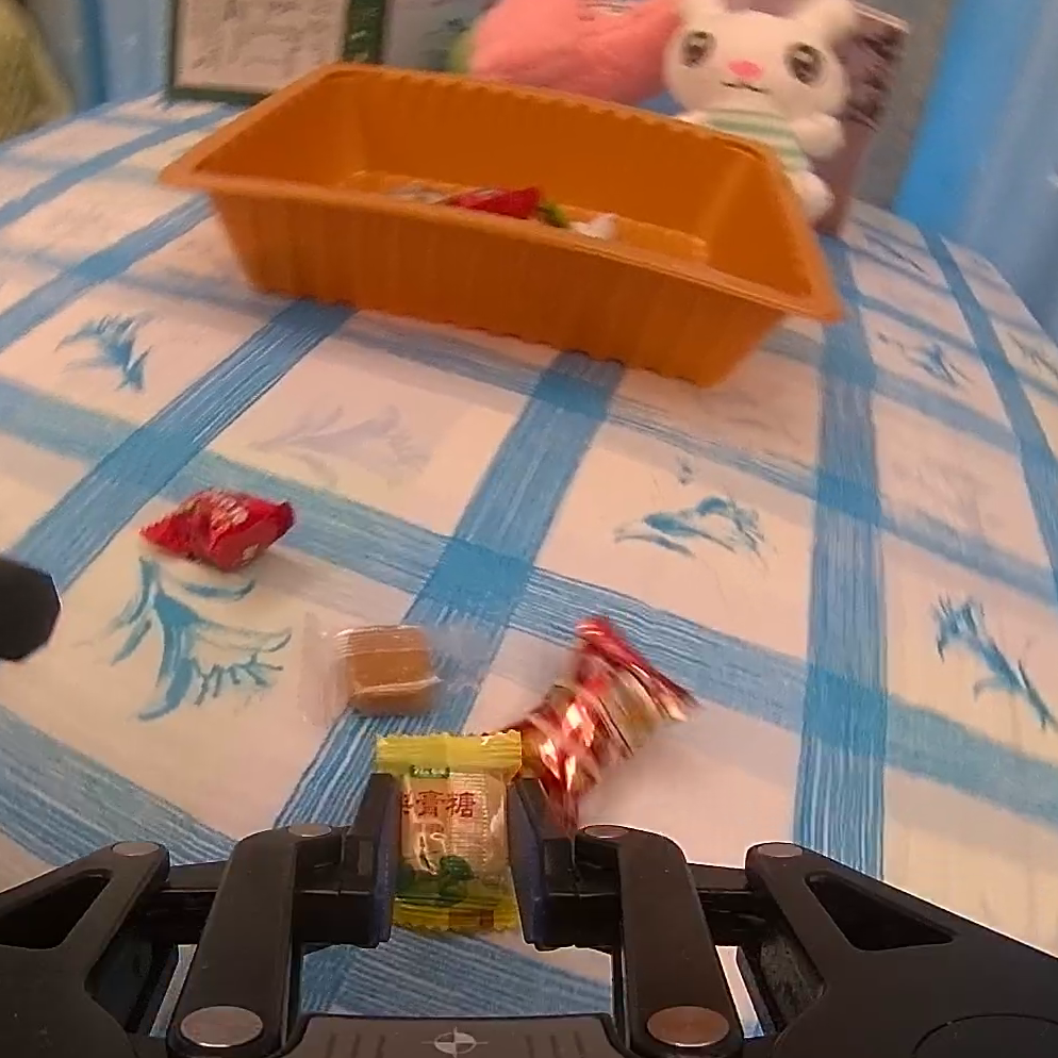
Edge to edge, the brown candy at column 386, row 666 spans 2.3 centimeters.
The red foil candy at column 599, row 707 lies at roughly 18.4 centimeters from the camera.
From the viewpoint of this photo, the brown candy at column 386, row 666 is 19.1 centimeters away.
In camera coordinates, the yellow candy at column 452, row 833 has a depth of 13.2 centimeters.
